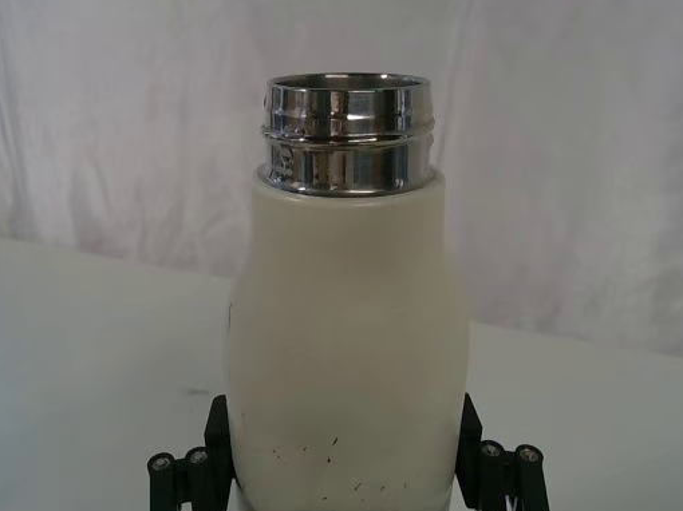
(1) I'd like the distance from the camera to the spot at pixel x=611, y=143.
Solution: Maybe 431 mm.
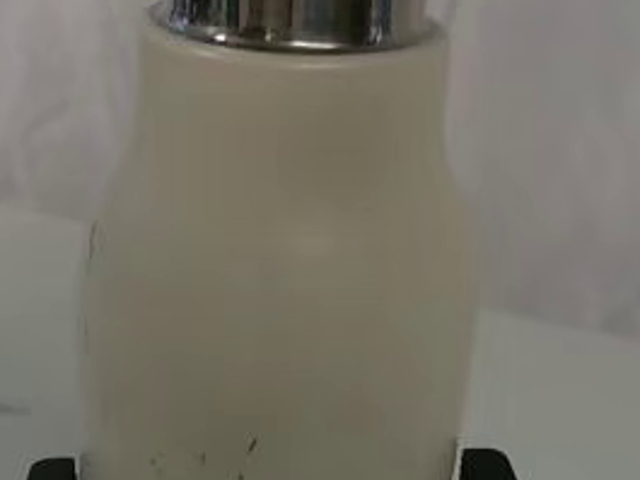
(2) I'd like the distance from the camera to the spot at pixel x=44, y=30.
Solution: Maybe 560 mm.
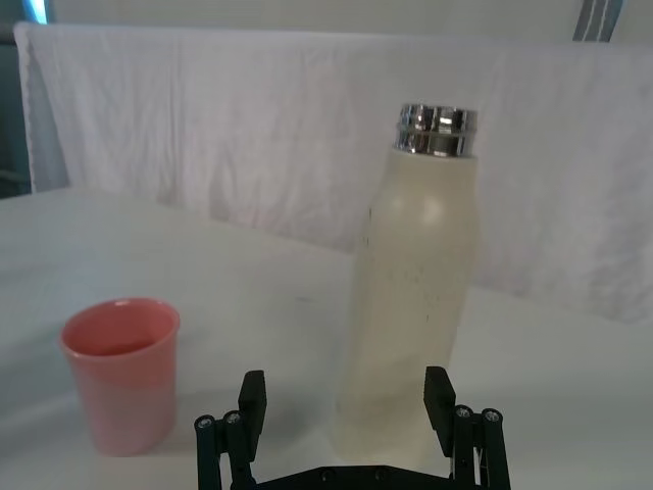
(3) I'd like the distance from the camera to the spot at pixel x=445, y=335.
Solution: Maybe 222 mm.
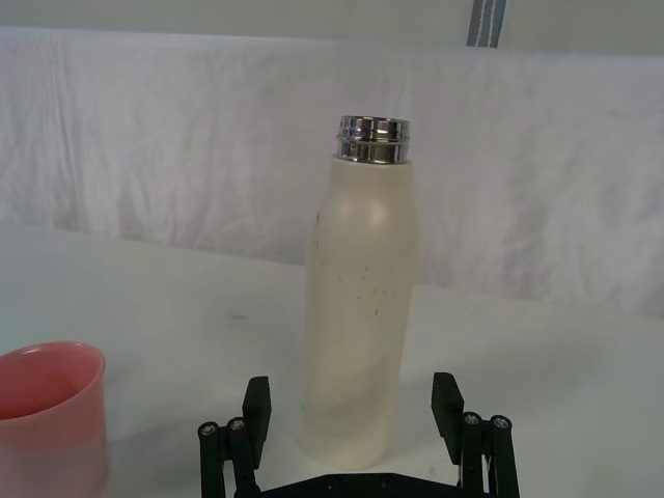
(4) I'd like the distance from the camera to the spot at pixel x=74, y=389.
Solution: Maybe 258 mm.
